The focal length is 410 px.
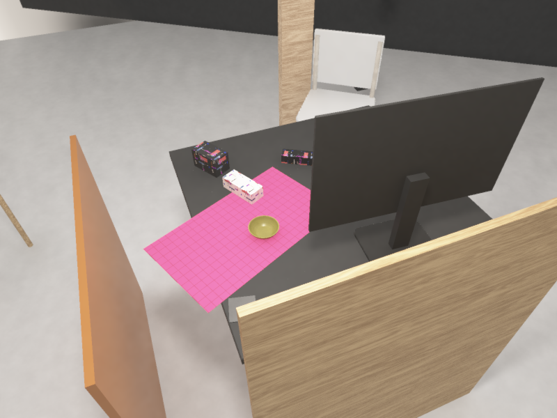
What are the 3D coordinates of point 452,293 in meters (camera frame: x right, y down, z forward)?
(0.407, 0.198, 0.960)

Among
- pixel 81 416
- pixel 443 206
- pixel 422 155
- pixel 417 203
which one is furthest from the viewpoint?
pixel 81 416

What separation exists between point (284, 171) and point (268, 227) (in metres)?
0.30

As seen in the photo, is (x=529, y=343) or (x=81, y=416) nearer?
(x=81, y=416)

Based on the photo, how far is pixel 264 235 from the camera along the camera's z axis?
130.5 centimetres

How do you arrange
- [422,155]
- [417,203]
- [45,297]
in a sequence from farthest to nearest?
[45,297]
[417,203]
[422,155]

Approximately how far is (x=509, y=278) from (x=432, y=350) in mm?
311

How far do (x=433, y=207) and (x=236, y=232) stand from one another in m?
0.67

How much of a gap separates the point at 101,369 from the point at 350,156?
0.74 m

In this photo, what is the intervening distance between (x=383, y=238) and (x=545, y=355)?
4.019ft

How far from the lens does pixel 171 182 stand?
278.8 centimetres

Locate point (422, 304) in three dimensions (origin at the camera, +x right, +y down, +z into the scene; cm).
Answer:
(32.8, 21.9, 93.6)

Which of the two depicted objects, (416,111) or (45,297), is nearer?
(416,111)

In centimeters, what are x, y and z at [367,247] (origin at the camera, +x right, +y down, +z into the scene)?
(27.4, 11.8, 125.6)

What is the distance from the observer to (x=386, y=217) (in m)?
1.36

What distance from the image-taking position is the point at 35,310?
2.08 meters

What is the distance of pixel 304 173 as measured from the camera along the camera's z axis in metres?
1.53

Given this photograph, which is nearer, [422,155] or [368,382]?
[422,155]

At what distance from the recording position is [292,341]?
0.81 m

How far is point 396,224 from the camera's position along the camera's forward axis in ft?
3.90

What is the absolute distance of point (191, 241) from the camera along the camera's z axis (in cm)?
129.4

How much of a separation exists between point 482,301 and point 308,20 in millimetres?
1962

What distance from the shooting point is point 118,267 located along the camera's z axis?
1.58 metres
